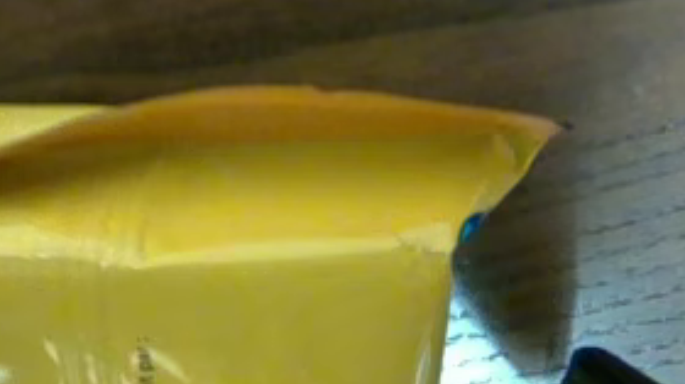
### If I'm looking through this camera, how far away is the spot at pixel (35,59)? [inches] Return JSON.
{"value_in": 3.1}

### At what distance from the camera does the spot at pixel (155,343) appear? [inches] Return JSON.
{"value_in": 2.7}

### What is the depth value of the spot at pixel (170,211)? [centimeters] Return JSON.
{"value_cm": 6.7}

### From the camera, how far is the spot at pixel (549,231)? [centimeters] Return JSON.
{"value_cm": 9.8}

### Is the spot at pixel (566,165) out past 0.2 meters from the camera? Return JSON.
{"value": false}

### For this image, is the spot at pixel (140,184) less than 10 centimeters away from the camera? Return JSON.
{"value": true}

